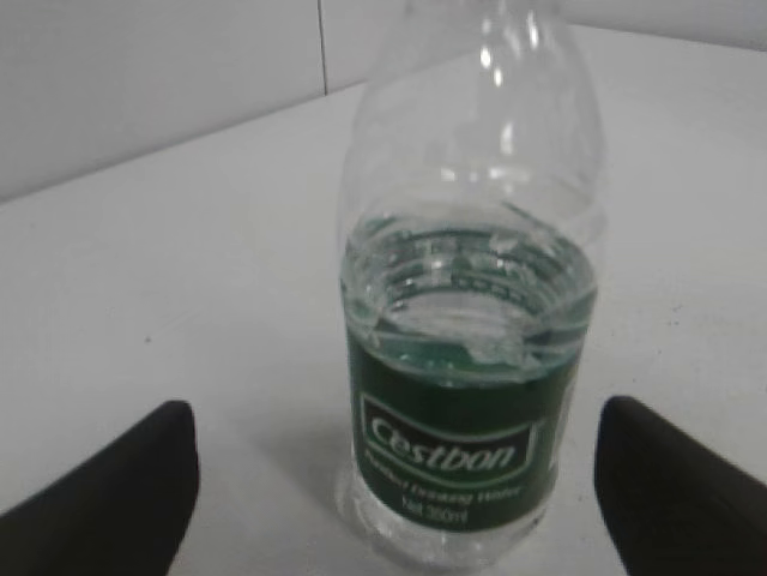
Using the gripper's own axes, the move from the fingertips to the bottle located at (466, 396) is 0.6 in to the right, 0.2 in up and 0.4 in forward.
